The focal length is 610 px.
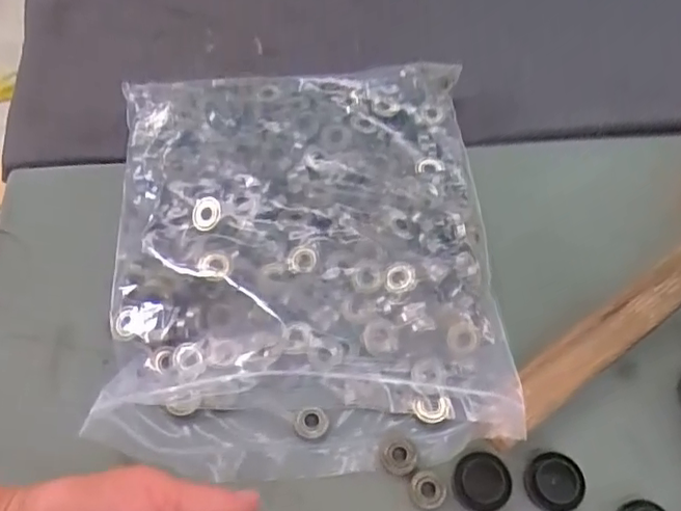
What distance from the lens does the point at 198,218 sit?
38.3 cm

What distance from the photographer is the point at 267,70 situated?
0.449 meters

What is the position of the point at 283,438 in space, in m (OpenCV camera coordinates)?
(-0.033, 0.107, 0.357)

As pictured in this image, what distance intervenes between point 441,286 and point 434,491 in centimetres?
11.7

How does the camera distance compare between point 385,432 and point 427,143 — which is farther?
point 427,143

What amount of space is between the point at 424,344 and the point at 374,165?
12.5cm

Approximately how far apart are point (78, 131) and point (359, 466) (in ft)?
1.184

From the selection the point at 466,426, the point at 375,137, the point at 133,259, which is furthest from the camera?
the point at 375,137

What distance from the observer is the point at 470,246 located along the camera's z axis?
1.248 ft

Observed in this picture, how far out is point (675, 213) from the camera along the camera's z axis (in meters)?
0.447

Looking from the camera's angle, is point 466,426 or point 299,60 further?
point 299,60

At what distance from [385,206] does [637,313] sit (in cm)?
16.4

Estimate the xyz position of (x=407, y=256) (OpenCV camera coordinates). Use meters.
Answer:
(0.042, 0.000, 0.378)

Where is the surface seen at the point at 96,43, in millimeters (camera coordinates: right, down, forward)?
(-256, -222, 638)

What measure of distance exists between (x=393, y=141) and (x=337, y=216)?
88mm

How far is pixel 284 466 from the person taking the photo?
351 mm

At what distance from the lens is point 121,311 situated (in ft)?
1.189

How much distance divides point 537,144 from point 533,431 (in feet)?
0.715

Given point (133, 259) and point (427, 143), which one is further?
point (427, 143)

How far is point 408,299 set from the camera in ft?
1.207

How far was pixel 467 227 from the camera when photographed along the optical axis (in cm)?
38.5

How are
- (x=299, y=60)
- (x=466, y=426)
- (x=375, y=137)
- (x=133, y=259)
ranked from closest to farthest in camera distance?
1. (x=466, y=426)
2. (x=133, y=259)
3. (x=375, y=137)
4. (x=299, y=60)

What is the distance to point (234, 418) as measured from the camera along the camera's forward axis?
361 mm
